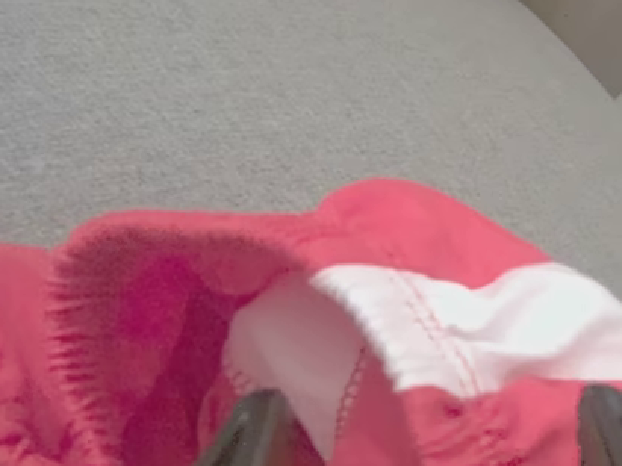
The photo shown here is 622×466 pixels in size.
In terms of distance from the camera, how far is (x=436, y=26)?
45.7 cm

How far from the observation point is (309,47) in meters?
0.35

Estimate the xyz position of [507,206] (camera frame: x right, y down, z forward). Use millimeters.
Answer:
(94, -13, 351)

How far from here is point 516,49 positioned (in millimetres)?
517

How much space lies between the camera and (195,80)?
0.939 feet

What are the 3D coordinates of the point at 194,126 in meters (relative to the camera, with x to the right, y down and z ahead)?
(-0.038, -0.035, 0.267)

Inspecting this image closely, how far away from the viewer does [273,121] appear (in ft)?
0.96

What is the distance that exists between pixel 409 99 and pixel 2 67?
187mm

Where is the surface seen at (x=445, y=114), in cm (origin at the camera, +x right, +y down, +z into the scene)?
(6.8, -5.9, 37.7)

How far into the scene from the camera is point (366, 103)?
0.34m

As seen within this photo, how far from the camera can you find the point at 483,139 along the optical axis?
38.3cm

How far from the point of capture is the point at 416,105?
36.6cm

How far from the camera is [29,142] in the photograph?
0.23 metres
